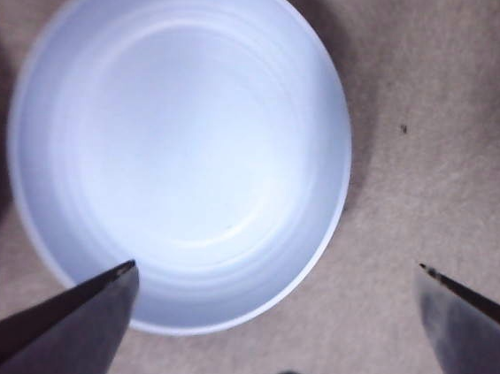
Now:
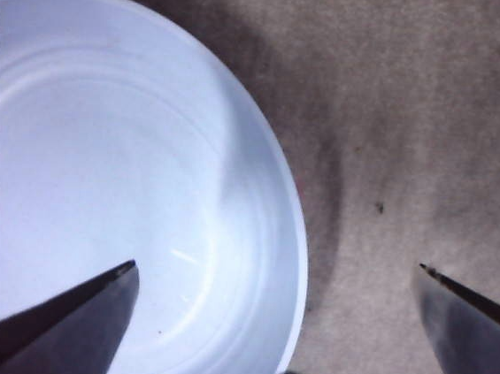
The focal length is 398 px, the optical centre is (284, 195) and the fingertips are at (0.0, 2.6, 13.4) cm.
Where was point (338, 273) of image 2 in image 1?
[369, 180]
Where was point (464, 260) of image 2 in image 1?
[465, 168]
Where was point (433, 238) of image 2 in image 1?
[443, 151]
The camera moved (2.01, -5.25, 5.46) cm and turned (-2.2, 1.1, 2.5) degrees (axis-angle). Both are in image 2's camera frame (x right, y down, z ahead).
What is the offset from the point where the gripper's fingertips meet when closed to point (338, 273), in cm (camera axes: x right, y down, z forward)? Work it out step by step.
Same point in image 1: (369, 180)
Lens distortion: small
Corrected for the turn = (369, 180) rotated by (2.2, -1.1, -2.5) degrees = (360, 161)
Disparity in y = 161 - 273 = -112 px
Pixels from centre = 161 - 195 = -34 px
Depth = (focal length × move down - pixels from centre × move ahead) / disparity = (398 × (-5.25) - (-34) × 5.46) / (-112) = (-2089.5 - (-185.64)) / (-112) = -1903.86 / (-112) = 17.0 cm
Right of the camera = (x - centre x) × depth / focal length = (338 - 284) × 17.0 / 398 = 2.3 cm
Down from the camera = (y - centre y) × depth / focal length = (273 - 195) × 17.0 / 398 = 3.3 cm
Offset = (right, down, depth) - fingertips = (2.3, 3.3, 17.0) - (0.0, 2.6, 13.4) = (2.3, 0.7, 3.6) cm
If I closed now, would that point be between the fingertips? no
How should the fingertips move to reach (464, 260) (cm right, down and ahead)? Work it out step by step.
Same point in image 1: (465, 168)
Lens distortion: small
Corrected for the turn = (465, 168) rotated by (2.2, -1.1, -2.5) degrees = (455, 145)
Disparity in y = 145 - 260 = -115 px
Pixels from centre = 145 - 195 = -50 px
Depth = (focal length × move down - pixels from centre × move ahead) / disparity = (398 × (-5.25) - (-50) × 5.46) / (-115) = (-2089.5 - (-273)) / (-115) = -1816.5 / (-115) = 15.8 cm
Right of the camera = (x - centre x) × depth / focal length = (464 - 284) × 15.8 / 398 = 7.1 cm
Down from the camera = (y - centre y) × depth / focal length = (260 - 195) × 15.8 / 398 = 2.6 cm
Offset = (right, down, depth) - fingertips = (7.1, 2.6, 15.8) - (0.0, 2.6, 13.4) = (7.1, 0.0, 2.4) cm
If I closed now, would that point be between the fingertips? no
